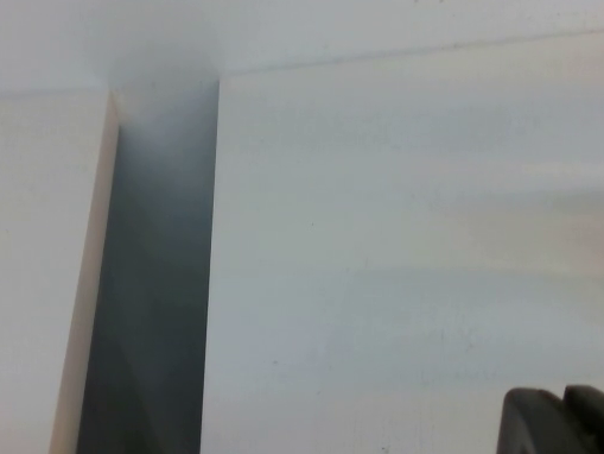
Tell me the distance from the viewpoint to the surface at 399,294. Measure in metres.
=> 0.377 m
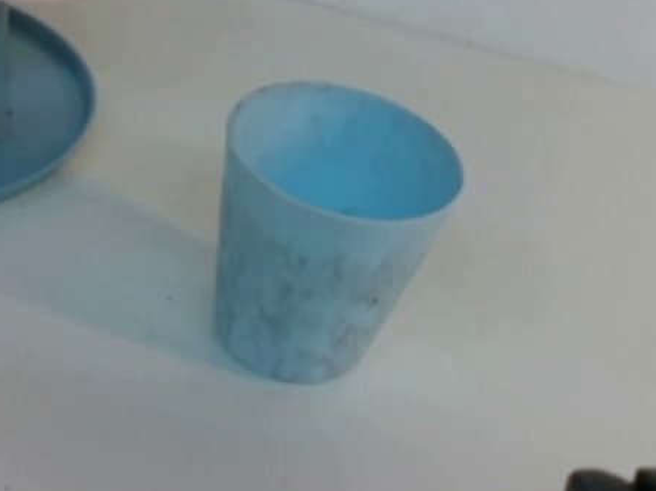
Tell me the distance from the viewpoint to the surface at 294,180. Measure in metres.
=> 0.330 m
